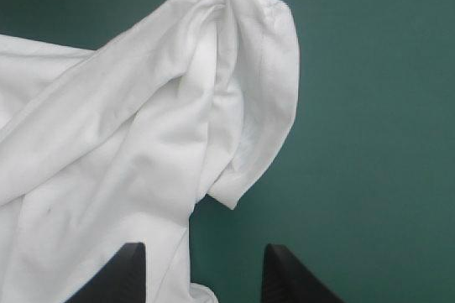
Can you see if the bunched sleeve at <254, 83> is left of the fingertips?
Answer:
no
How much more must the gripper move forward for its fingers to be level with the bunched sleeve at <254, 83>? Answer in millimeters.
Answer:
157
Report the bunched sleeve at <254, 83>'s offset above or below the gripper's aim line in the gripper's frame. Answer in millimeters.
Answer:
29 up
